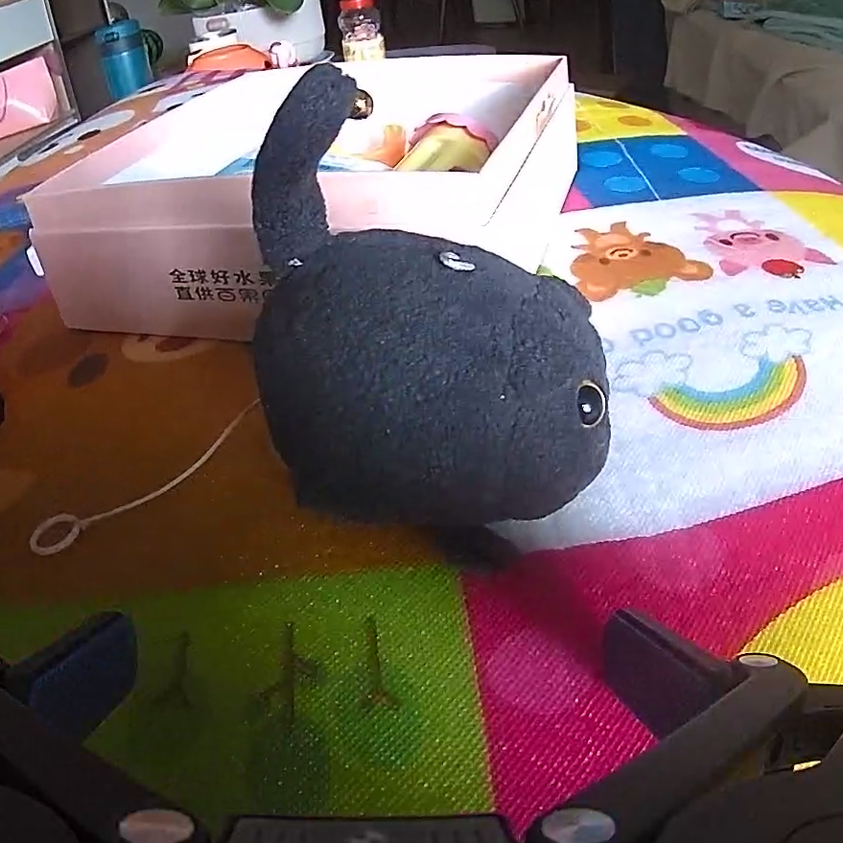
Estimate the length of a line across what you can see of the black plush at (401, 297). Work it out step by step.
True span ≈ 7.4 cm
Edges: (267, 297), (582, 297)
Span in pixels = 582 - 267 = 315 px
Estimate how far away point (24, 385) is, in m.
0.276
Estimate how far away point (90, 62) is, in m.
2.404
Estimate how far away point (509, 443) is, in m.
0.149
